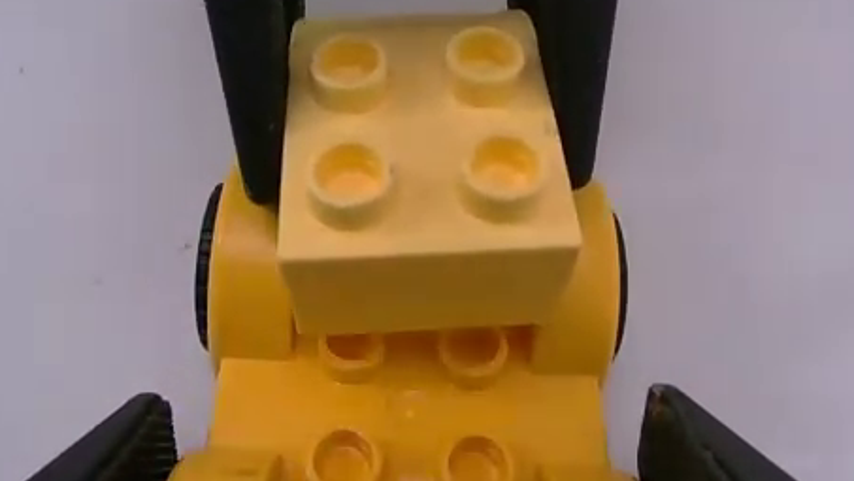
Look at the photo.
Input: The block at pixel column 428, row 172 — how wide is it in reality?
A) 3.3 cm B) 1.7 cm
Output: A) 3.3 cm
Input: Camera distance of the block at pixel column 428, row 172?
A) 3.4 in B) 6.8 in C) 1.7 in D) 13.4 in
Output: A) 3.4 in
